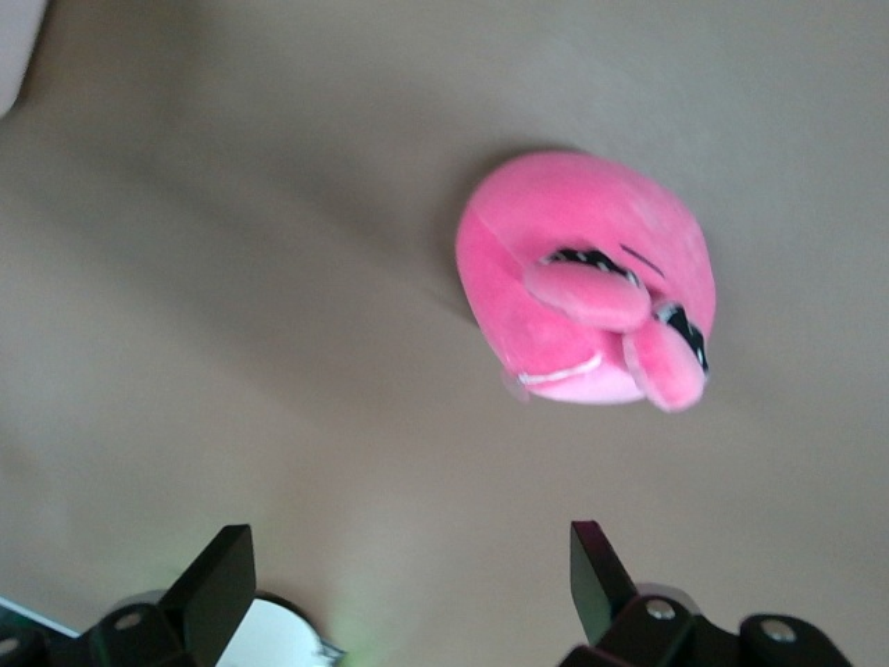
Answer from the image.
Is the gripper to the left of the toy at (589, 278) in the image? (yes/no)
yes
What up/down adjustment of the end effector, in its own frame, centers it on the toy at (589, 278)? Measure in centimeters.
The gripper should go 7.6 cm up.
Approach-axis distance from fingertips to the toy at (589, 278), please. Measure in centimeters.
It's 10.3 cm.
